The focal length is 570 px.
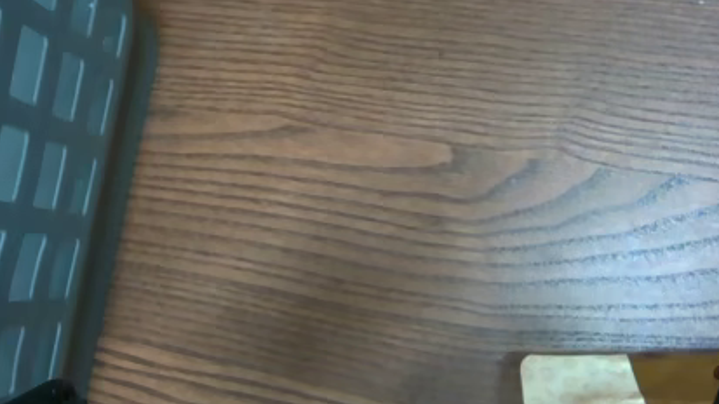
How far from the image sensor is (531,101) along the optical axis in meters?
0.265

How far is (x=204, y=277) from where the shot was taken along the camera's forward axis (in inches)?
11.30

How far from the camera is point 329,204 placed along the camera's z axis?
0.915 feet

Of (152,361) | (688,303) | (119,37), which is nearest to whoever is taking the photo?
(688,303)

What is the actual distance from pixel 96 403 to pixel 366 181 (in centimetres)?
17.7

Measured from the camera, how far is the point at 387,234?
0.885 ft

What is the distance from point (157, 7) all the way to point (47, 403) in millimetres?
281

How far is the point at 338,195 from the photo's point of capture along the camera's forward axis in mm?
278

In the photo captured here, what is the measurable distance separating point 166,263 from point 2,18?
13.6 cm

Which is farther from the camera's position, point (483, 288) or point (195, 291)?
point (195, 291)

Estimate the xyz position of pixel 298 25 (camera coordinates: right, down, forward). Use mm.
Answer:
(-31, -92, 298)

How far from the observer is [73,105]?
0.238 m

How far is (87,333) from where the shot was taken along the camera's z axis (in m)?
0.288

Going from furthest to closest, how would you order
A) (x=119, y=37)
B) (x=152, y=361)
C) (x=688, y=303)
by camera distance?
(x=152, y=361)
(x=119, y=37)
(x=688, y=303)

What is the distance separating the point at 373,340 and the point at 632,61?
0.177 m

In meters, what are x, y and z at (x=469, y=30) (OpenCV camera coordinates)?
(0.054, -0.084, 0.277)

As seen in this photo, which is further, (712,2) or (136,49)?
(136,49)

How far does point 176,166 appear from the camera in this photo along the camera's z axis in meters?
0.300

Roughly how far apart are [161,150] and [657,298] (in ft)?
0.829

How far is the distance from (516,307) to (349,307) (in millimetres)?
77

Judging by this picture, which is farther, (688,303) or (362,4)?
(362,4)

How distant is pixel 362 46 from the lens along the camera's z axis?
11.35 inches

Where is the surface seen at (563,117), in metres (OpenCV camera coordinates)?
(0.095, -0.039, 0.261)
